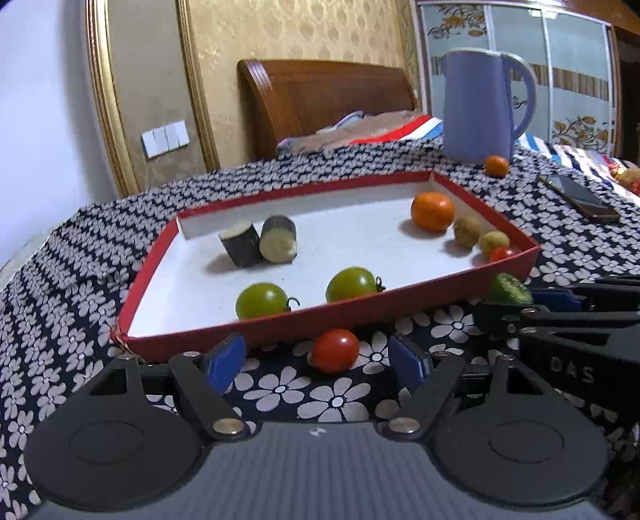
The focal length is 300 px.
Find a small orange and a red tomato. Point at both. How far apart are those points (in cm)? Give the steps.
Small orange: at (496, 166), depth ≈ 41.5 cm
Red tomato: at (335, 350), depth ≈ 16.1 cm
Offset in the image plane ≈ 35.9 cm
Depth offset = 41.5 - 16.1 = 25.4 cm
Distance = sqrt(offset in the image plane^2 + depth offset^2) = sqrt(35.9^2 + 25.4^2) = 44.0 cm
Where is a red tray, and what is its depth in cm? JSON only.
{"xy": [320, 316], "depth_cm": 17.4}
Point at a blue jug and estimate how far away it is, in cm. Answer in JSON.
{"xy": [480, 108], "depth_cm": 44.1}
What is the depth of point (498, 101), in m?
0.423
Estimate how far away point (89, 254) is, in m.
0.370
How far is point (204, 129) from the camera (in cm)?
99.6
